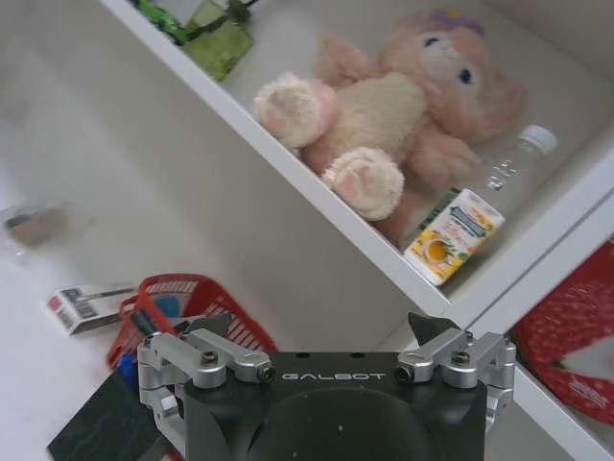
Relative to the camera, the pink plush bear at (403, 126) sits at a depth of 0.419 m.
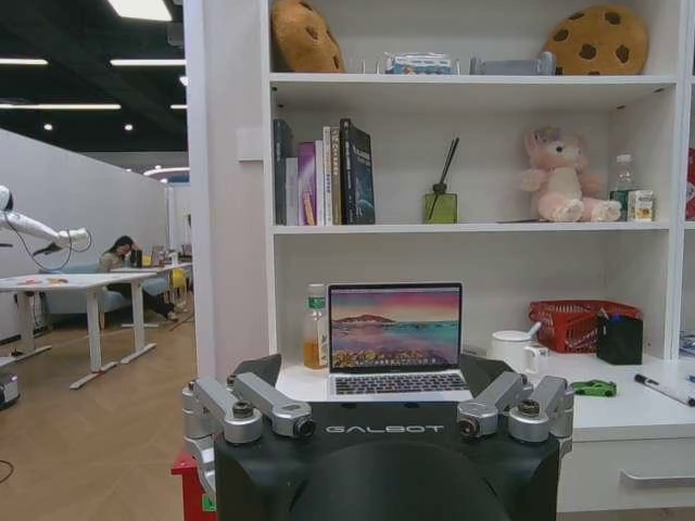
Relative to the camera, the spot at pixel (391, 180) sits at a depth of 1.216 m.
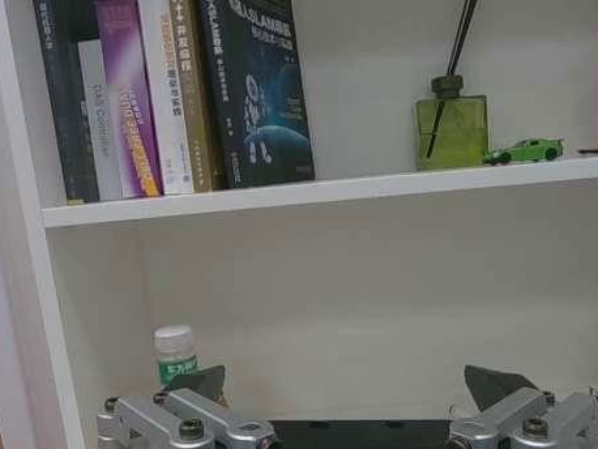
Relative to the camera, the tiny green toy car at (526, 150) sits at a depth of 0.523 m.
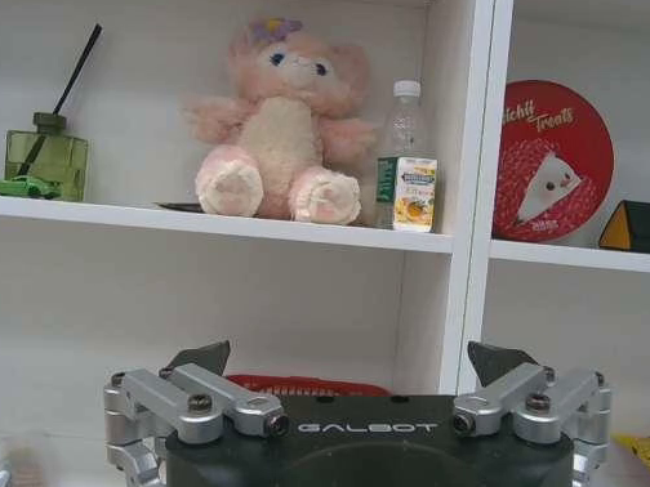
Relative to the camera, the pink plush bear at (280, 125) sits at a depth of 0.606 m.
